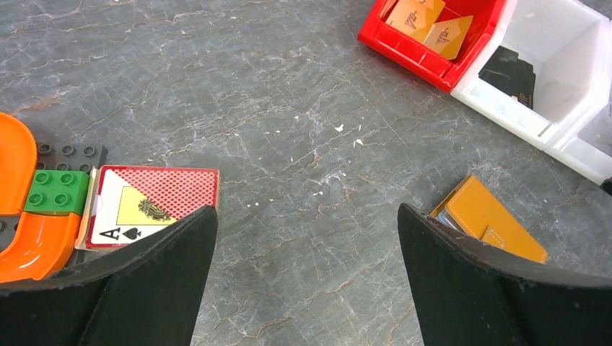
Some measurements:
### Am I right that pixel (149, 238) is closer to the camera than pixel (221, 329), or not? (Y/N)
Y

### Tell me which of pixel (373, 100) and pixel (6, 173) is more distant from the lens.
pixel (373, 100)

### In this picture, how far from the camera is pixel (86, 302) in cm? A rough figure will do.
around 6 cm

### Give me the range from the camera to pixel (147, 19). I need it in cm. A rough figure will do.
around 33 cm

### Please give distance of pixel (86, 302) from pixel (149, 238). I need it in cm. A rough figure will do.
around 4 cm

